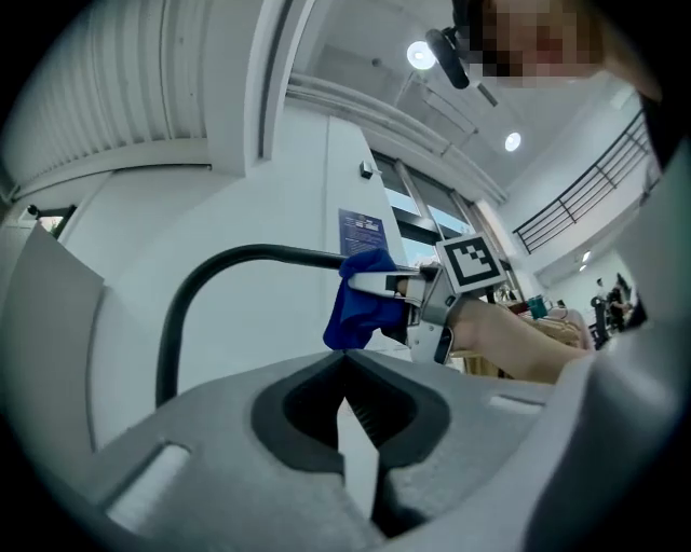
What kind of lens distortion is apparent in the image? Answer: Strong fisheye distortion with dark corners.
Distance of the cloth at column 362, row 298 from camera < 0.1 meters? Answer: no
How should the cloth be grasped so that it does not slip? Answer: Pinch a thick fold firmly.
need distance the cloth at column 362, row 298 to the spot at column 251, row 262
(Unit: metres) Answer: From the cloth at column 362, row 298 to the spot at column 251, row 262 it is 0.595 meters.
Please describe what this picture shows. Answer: In a bright, white-walled interior, a person's arm is seen with a gripper device bearing a black-and-white marker, which holds a blue cloth against a curved black bar.
